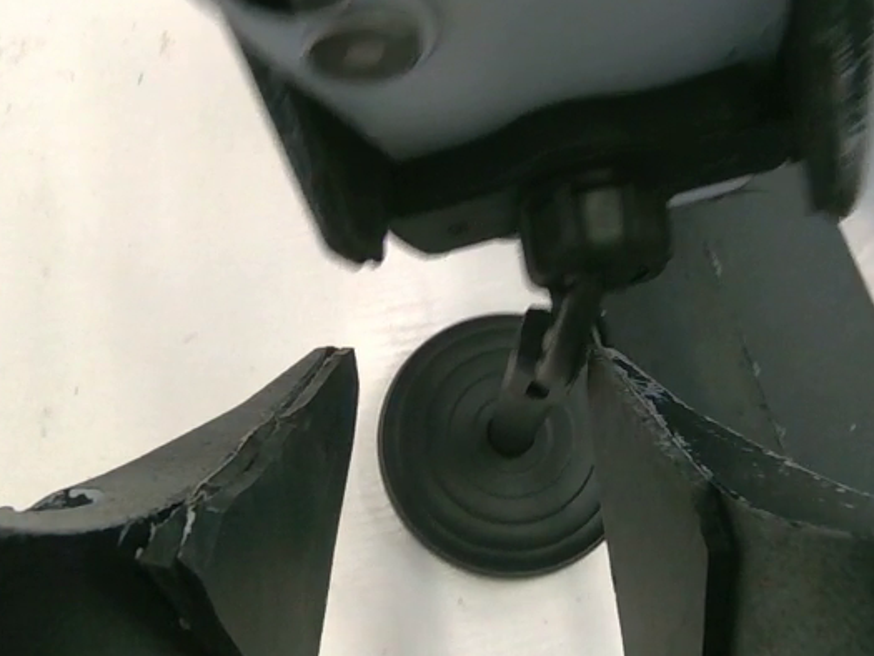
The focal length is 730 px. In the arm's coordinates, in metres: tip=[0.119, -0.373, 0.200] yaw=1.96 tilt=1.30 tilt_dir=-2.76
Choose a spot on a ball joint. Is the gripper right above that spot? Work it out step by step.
Ball joint: at (590, 220)
Going straight down, the gripper lands at: (478, 487)
Error right in the image ≈ 0.021 m
Error up in the image ≈ 0.016 m
Image right, in the arm's axes = (cos(yaw), sin(yaw)) = (cos(1.96), sin(1.96)) = (-0.379, 0.925)
Image up, in the arm's axes = (-sin(yaw), cos(yaw)) = (-0.925, -0.379)
Move = error right × image right + error up × image up = 0.021 × (-0.379, 0.925) + 0.016 × (-0.925, -0.379) = (-0.023, 0.013) m
New position = tip + move = (0.119, -0.373) + (-0.023, 0.013) = (0.096, -0.360) m
Distance to move = √((-0.023)² + 0.013²) = 0.026 m
Lined up (within 0.02 m)? 0.026 ≥ 0.02, so no
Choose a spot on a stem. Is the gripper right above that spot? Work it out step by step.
Stem: at (541, 370)
Going straight down, the gripper lands at: (478, 487)
Error right in the image ≈ 0.015 m
Error up in the image ≈ 0.002 m
Image right, in the arm's axes = (cos(yaw), sin(yaw)) = (cos(1.96), sin(1.96)) = (-0.379, 0.925)
Image up, in the arm's axes = (-sin(yaw), cos(yaw)) = (-0.925, -0.379)
Move = error right × image right + error up × image up = 0.015 × (-0.379, 0.925) + 0.002 × (-0.925, -0.379) = (-0.008, 0.013) m
New position = tip + move = (0.119, -0.373) + (-0.008, 0.013) = (0.111, -0.360) m
Distance to move = √((-0.008)² + 0.013²) = 0.015 m
Lined up (within 0.02 m)? 0.015 < 0.02, so yes
